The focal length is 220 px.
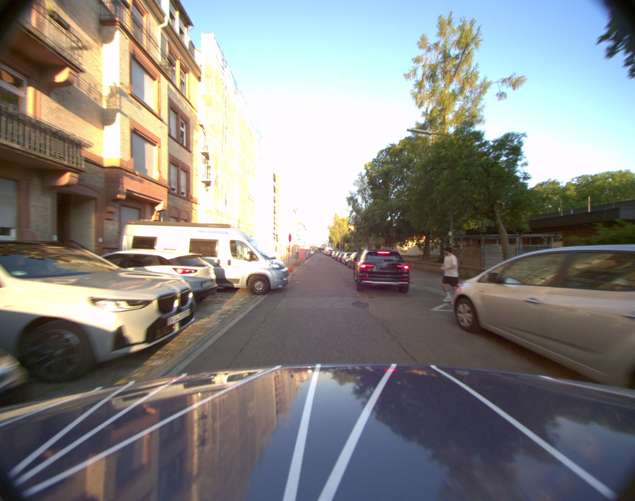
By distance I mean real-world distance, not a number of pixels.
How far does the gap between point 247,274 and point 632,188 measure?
68.0m

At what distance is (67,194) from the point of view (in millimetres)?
7949

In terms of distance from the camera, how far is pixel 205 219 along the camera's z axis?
17.1m

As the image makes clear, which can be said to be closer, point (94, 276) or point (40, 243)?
point (94, 276)

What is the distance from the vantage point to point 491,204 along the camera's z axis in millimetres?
11337

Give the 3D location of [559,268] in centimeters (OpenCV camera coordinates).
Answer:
(295, 19, 273)

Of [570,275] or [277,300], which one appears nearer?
[570,275]

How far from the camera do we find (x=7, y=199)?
6.55 meters

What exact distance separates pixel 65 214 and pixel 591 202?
244 feet

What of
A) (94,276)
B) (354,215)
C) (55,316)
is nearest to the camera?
(55,316)

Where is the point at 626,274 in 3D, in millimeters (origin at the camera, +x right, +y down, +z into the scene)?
(2923, 203, 2118)

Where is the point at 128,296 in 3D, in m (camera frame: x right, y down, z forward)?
(-2.69, 0.61, 3.15)

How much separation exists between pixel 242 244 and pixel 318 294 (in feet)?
10.9

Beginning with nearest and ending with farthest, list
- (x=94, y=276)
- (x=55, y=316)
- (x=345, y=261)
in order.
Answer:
1. (x=55, y=316)
2. (x=94, y=276)
3. (x=345, y=261)

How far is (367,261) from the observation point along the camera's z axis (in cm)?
913

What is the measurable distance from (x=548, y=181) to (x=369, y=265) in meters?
105

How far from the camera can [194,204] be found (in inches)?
624

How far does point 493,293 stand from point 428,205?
10.6 m

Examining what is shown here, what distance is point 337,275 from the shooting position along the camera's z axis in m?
14.6

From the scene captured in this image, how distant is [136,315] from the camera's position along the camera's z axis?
290 cm

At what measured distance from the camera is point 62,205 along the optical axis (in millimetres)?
8887

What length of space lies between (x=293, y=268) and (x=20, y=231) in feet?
49.4

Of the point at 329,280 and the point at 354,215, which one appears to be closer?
the point at 329,280
